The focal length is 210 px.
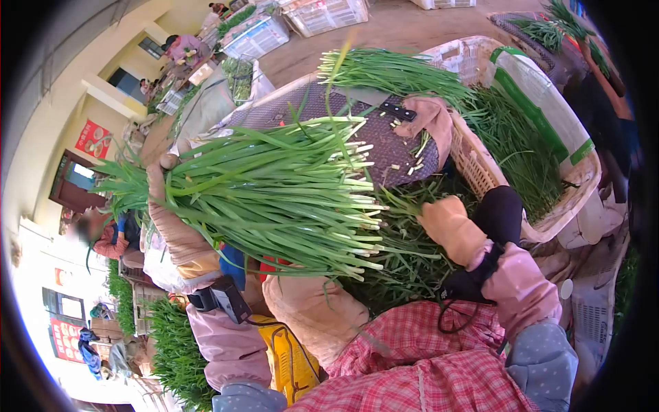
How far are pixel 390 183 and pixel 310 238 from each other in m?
0.262

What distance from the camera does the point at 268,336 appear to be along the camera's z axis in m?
0.486

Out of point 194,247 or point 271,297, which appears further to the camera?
point 271,297

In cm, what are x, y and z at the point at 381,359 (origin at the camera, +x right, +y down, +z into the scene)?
(10.2, 27.4, 28.0)

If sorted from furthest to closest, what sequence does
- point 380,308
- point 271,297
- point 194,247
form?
point 380,308 > point 271,297 > point 194,247

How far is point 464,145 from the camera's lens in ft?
1.602

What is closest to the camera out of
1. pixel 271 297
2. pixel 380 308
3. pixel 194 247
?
pixel 194 247

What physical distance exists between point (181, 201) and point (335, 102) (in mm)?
516

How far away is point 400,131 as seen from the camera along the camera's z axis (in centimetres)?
46.8

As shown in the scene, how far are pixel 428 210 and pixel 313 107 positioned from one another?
453mm

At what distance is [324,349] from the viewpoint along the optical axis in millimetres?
374

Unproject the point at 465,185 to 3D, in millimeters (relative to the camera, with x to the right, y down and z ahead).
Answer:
(496, -55, 614)

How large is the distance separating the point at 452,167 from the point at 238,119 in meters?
0.834

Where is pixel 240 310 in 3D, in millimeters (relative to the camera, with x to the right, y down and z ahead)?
(-107, 141, 233)

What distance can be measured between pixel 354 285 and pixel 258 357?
36.0 centimetres

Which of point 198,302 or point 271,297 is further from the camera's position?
point 271,297

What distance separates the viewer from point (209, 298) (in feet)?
0.770

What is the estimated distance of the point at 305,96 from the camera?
2.080 feet

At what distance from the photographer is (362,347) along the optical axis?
1.166 feet

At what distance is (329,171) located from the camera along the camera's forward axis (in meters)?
0.297

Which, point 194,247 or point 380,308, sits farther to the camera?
point 380,308

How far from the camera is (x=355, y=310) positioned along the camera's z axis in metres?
0.436

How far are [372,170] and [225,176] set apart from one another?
34.4cm
